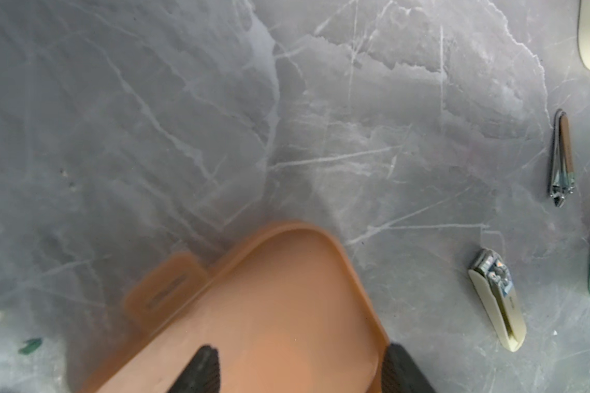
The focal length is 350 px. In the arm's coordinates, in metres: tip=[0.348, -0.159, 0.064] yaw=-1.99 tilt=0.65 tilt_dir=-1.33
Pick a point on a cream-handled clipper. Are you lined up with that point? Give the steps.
Cream-handled clipper: pixel (498, 307)
Going straight down, the gripper lands at: (245, 294)
Offset right in the picture ≈ 0.160 m
Offset up in the picture ≈ -0.042 m
Picture right, in the arm's axes = (cos(yaw), sin(yaw)) = (cos(-1.99), sin(-1.99)) = (-0.407, -0.913)
Picture up, in the arm's axes = (-sin(yaw), cos(yaw)) = (0.913, -0.407)
Move = offset right × picture right + offset up × picture up = 0.160 × (-0.407, -0.913) + (-0.042) × (0.913, -0.407) = (-0.103, -0.129) m
Target = tip + move = (0.348, -0.159) + (-0.103, -0.129) = (0.245, -0.288) m
Distance to move = √((-0.103)² + (-0.129)²) = 0.165 m
Lined up (within 0.02 m)? 0.165 ≥ 0.02, so no
